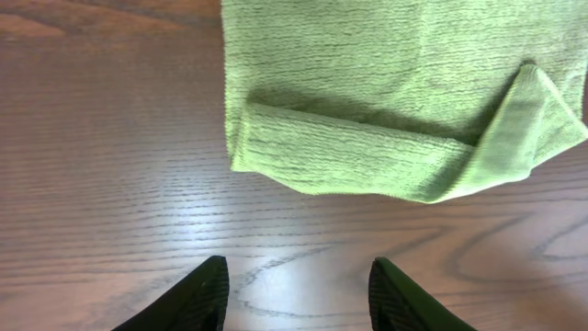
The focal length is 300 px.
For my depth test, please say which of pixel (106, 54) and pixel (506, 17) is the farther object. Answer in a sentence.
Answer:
Of the two, pixel (106, 54) and pixel (506, 17), the farther is pixel (506, 17).
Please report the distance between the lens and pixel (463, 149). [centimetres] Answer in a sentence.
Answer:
Pixel (463, 149) appears at a camera distance of 22.8 cm.
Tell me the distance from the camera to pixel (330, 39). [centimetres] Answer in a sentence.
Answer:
The picture puts pixel (330, 39) at a depth of 21.4 cm.
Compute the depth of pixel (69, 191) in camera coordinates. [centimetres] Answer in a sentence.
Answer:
Measured from the camera, pixel (69, 191) is 21.6 cm away.
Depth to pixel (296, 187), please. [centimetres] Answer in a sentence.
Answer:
Pixel (296, 187) lies at roughly 20.9 cm from the camera.
